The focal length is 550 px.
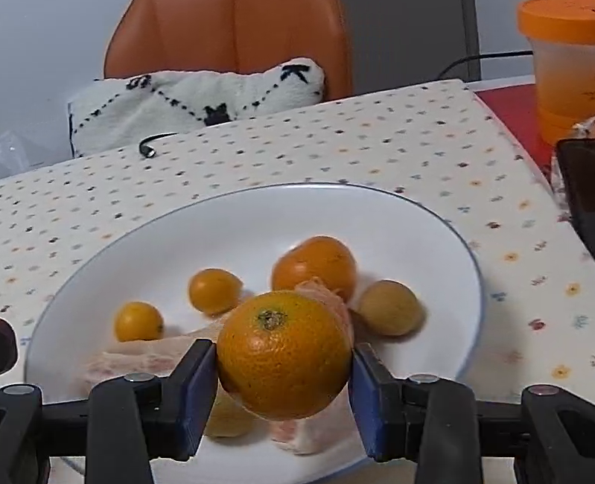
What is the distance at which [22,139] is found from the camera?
1626mm

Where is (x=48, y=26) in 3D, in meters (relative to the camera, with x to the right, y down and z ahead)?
(-0.811, -0.696, 1.583)

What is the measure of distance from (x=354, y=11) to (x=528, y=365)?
1623 millimetres

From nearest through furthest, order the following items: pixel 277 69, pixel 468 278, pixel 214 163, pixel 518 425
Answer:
pixel 518 425 → pixel 468 278 → pixel 214 163 → pixel 277 69

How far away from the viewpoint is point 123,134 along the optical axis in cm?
88.8

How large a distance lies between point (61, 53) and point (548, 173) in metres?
1.685

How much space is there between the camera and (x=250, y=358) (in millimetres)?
128

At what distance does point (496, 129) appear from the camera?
1.368 ft

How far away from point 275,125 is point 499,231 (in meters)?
0.280

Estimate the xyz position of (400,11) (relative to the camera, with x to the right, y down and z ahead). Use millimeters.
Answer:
(332, -733, 1653)

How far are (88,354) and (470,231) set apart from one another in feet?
0.727

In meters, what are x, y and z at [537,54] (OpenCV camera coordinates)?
(0.180, -0.138, 0.372)

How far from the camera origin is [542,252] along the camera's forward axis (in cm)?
27.6

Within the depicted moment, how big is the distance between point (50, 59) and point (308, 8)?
1177 mm

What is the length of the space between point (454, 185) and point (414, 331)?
6.23 inches

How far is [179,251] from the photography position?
1.030ft

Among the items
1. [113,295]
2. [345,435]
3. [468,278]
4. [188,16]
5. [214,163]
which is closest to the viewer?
[345,435]

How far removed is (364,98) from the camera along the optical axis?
1.771 ft

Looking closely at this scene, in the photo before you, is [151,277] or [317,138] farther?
[317,138]

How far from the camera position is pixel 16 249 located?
1.361 ft

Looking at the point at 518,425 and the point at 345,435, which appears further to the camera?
the point at 345,435

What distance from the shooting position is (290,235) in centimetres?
31.3

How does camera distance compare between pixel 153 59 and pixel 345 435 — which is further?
pixel 153 59
